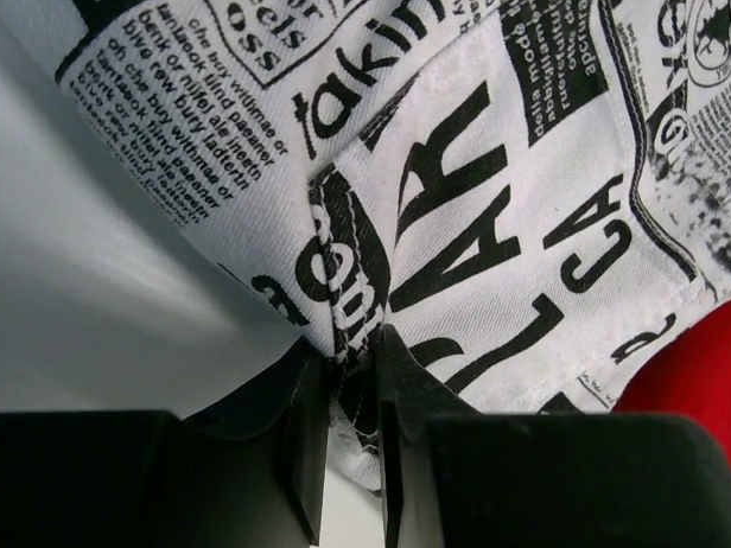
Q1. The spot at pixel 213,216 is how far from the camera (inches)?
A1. 4.2

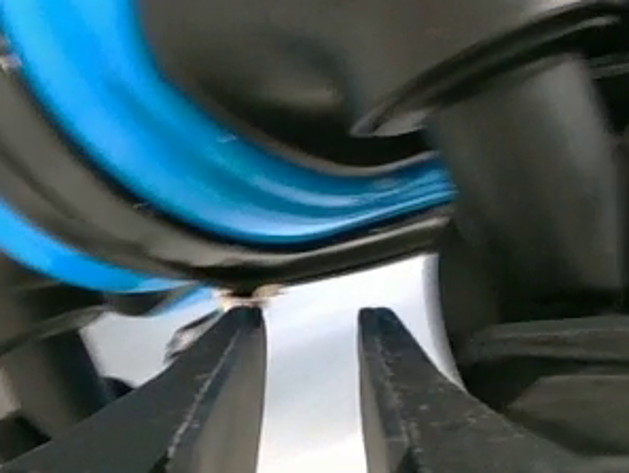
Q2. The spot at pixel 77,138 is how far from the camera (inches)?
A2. 5.6

